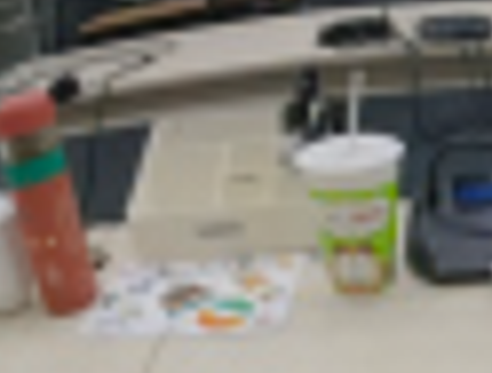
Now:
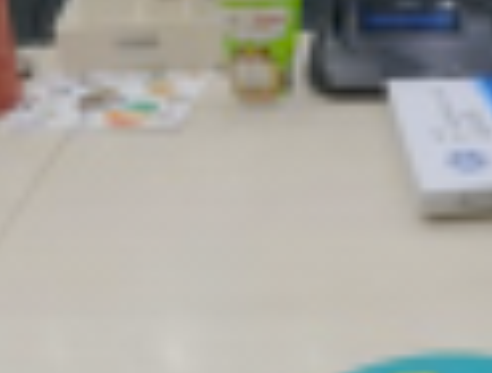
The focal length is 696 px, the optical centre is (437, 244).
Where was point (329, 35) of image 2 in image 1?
[424, 213]
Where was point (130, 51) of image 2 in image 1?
[212, 239]
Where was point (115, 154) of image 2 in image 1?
[216, 366]
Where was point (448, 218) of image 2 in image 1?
out of view
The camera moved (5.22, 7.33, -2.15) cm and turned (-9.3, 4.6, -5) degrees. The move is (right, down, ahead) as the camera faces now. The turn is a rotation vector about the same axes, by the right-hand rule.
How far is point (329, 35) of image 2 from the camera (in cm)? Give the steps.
In image 1: (424, 213)
Lens distortion: too large to triangulate
Depth by eye ≈ 69.4 cm
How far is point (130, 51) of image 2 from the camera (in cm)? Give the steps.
In image 1: (212, 239)
Lens distortion: too large to triangulate
Depth by eye ≈ 70.4 cm
